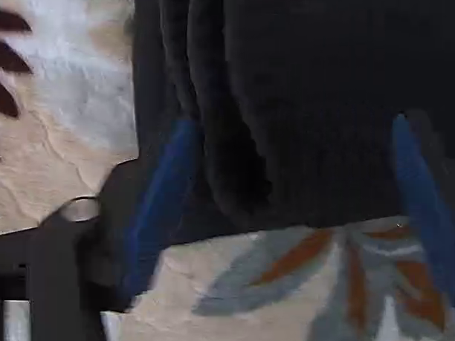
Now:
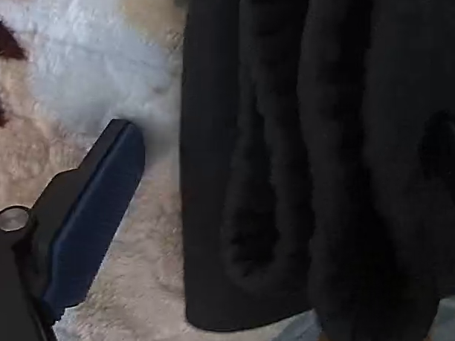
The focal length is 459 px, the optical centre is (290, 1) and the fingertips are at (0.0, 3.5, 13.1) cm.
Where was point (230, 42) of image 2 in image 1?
[162, 52]
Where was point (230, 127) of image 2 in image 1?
[162, 112]
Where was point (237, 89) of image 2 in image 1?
[164, 84]
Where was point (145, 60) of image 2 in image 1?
[109, 69]
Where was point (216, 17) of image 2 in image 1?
[150, 37]
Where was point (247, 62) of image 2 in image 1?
[172, 63]
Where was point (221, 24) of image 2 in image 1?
[152, 41]
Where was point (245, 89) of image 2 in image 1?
[169, 83]
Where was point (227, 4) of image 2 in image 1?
[154, 27]
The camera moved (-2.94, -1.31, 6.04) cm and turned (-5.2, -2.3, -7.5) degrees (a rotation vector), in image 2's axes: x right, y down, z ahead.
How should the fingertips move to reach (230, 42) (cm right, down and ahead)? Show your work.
Same point in image 1: (162, 52)
Lens distortion: too large to triangulate
Estimated depth ≈ 11.9 cm
Right of the camera = (x - centre x) × depth / focal length = (230 - 290) × 11.9 / 459 = -1.6 cm
Down from the camera = (y - centre y) × depth / focal length = (42 - 1) × 11.9 / 459 = 1.1 cm
From the fingertips = (right, down, depth) - fingertips = (-1.6, 1.1, 11.9) - (0.0, 3.5, 13.1) = (-1.6, -2.4, -1.2) cm
Between the fingers? no
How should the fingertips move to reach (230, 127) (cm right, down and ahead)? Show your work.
Same point in image 1: (162, 112)
Lens distortion: small
Without the rotation = (162, 112) rotated by (5.2, 2.3, 7.5) degrees = (173, 52)
Parallax in y = 52 - 127 = -75 px
Pixels from centre = 52 - 1 = 51 px
Depth = (focal length × move down - pixels from centre × move ahead) / parallax = (459 × (-1.31) - 51 × 6.04) / (-75) = (-601.29 - 308.04) / (-75) = -909.33 / (-75) = 12.1 cm
Right of the camera = (x - centre x) × depth / focal length = (230 - 290) × 12.1 / 459 = -1.6 cm
Down from the camera = (y - centre y) × depth / focal length = (127 - 1) × 12.1 / 459 = 3.3 cm
From the fingertips = (right, down, depth) - fingertips = (-1.6, 3.3, 12.1) - (0.0, 3.5, 13.1) = (-1.6, -0.2, -1.0) cm
Between the fingers? yes
